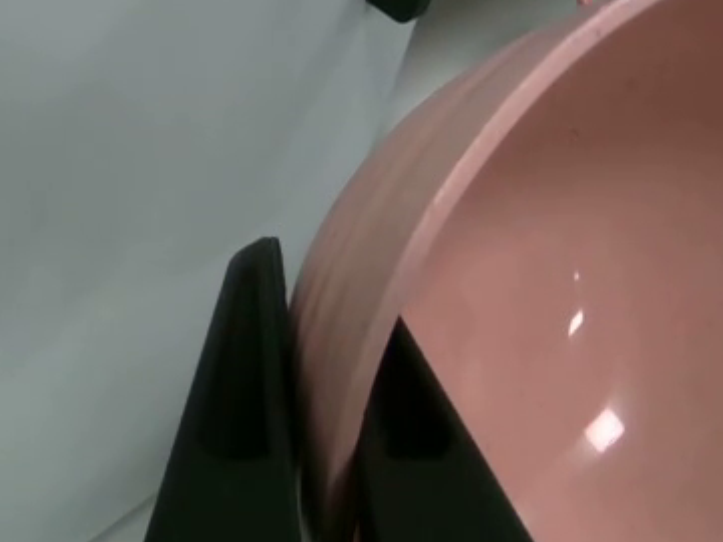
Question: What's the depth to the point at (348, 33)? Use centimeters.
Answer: 26.9 cm.

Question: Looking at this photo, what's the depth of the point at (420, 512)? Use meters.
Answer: 0.071 m.

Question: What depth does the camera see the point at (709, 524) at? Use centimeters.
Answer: 16.9 cm.

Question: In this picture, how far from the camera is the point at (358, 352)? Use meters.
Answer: 0.081 m.

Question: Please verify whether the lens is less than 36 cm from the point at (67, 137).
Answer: Yes.

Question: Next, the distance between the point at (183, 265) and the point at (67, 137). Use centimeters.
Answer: 10.9 cm.

